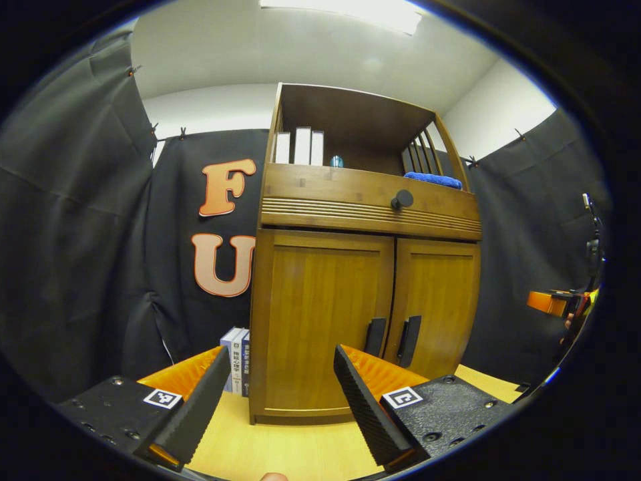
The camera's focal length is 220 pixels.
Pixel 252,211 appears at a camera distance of 982 millimetres.
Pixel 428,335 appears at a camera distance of 450 millimetres.
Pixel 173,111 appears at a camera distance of 1203 millimetres.
